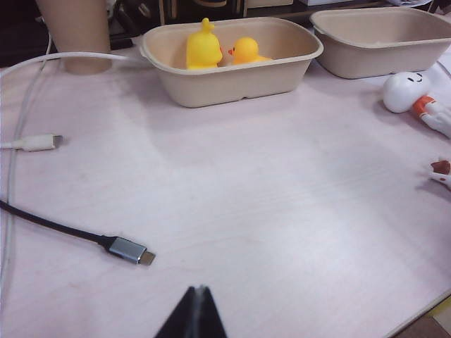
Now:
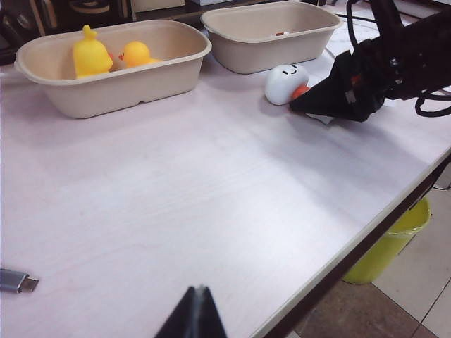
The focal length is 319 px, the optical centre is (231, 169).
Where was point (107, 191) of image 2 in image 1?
[214, 180]
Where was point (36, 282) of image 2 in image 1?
[154, 256]
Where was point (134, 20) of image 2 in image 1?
[244, 15]
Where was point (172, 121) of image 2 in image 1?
[274, 119]
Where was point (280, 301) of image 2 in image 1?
[392, 324]
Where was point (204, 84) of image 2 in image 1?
[305, 85]
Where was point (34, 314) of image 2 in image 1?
[151, 287]
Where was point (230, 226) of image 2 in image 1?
[336, 235]
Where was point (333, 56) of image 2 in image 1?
[446, 71]
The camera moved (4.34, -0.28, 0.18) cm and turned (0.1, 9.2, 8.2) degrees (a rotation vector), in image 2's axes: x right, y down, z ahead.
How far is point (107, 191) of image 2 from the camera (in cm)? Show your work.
Match in image 1: (214, 180)
Lens distortion: small
Corrected for the turn = (214, 180) rotated by (-0.1, -9.2, -8.2) degrees = (164, 187)
Disparity in x = 164 - 107 = 57 px
Pixels from centre = 164 - 231 = -67 px
Depth = (focal length * move right - pixels from centre * move ahead) / disparity = (319 * 4.34 - (-67) * 0.18) / 57 = (1384.46 - (-12.06)) / 57 = 1396.52 / 57 = 24.5 cm
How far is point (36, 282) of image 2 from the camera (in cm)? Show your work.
Match in image 1: (154, 256)
Lens distortion: small
Corrected for the turn = (154, 256) rotated by (-0.1, -9.2, -8.2) degrees = (112, 275)
Disparity in x = 112 - 36 = 76 px
Pixels from centre = 112 - 231 = -119 px
Depth = (focal length * move right - pixels from centre * move ahead) / disparity = (319 * 4.34 - (-119) * 0.18) / 76 = (1384.46 - (-21.42)) / 76 = 1405.88 / 76 = 18.5 cm
